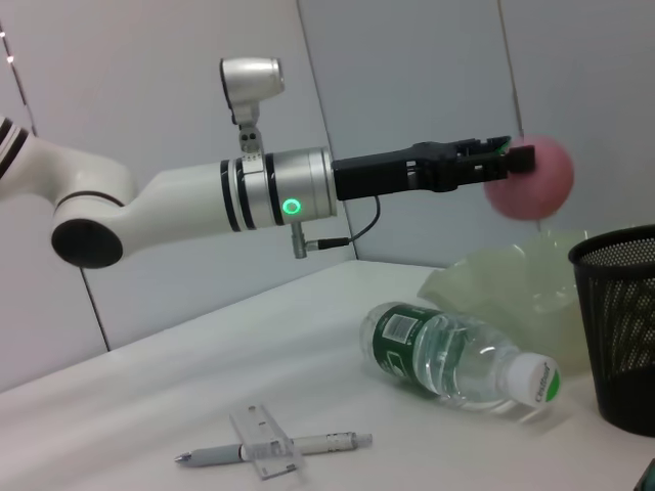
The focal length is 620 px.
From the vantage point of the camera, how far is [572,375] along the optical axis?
0.449m

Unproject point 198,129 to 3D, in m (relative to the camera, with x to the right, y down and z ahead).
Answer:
(-0.192, -0.165, 0.874)

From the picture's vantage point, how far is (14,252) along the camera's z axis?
773 mm

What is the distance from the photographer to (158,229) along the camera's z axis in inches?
18.54

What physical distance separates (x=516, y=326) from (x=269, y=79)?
254 millimetres

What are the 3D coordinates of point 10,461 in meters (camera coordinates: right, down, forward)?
(-0.282, 0.188, 0.545)

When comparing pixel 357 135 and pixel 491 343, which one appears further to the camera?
pixel 357 135

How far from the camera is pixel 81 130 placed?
802 millimetres

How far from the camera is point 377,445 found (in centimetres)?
41.9

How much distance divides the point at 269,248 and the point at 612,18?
1.860 ft

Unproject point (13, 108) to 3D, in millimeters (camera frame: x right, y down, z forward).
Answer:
(-392, -169, 765)

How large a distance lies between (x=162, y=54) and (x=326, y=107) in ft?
0.815

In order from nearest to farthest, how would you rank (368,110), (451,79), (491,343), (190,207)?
(491,343), (190,207), (451,79), (368,110)

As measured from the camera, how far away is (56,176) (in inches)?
19.46

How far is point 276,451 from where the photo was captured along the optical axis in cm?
43.2

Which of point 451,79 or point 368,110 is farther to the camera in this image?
point 368,110

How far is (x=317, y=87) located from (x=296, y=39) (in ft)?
0.250

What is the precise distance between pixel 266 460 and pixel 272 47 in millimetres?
661

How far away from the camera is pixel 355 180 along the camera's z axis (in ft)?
1.509

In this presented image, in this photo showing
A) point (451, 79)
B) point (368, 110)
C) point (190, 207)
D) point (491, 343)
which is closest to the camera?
point (491, 343)

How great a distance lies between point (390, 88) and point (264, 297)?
0.347 metres

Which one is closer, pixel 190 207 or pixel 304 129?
pixel 190 207

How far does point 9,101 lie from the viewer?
2.500 ft
